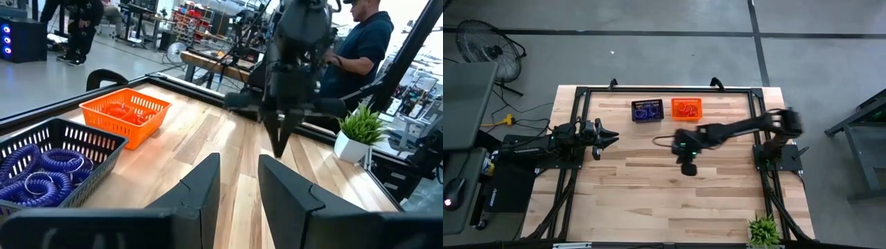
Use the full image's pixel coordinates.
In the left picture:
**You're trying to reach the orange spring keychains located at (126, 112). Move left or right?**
Horizontally, the orange spring keychains located at (126, 112) is offset from the gripper to the left.

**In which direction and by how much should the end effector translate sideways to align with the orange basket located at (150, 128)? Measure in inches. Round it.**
The left/right gap between the gripper fingers and the orange basket located at (150, 128) measures 6 inches to the left.

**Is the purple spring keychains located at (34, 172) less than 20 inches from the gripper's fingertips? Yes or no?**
Yes.

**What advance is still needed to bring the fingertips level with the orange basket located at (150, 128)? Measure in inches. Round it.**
The forward distance from the fingertips along the approach axis to the orange basket located at (150, 128) is 12 inches.

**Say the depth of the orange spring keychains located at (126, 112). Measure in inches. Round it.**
Looking through the camera, the orange spring keychains located at (126, 112) is about 19 inches away.

